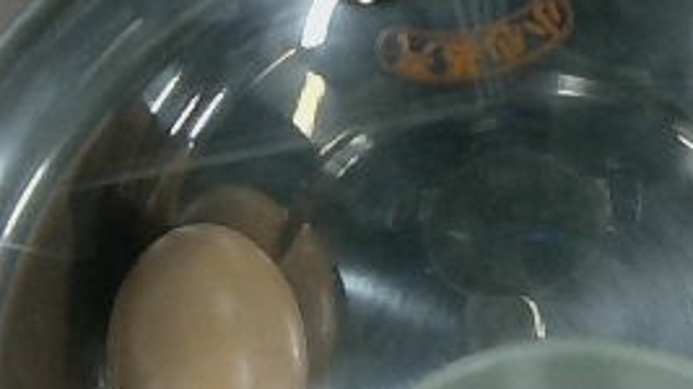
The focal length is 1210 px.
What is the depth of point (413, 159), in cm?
27.5
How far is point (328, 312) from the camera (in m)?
0.273
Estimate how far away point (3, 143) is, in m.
0.195
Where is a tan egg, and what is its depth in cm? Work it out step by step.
Pixel: (206, 351)
Endpoints: (110, 357), (304, 357)
Apparent size = 304 − 110 = 194 px
Real size ≈ 4.1 cm
Distance from the camera = focal length × real size ÷ apparent size = 1210 × 4.1 ÷ 194 = 25.6 cm
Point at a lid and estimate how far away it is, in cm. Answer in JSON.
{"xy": [678, 27], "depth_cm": 25.5}
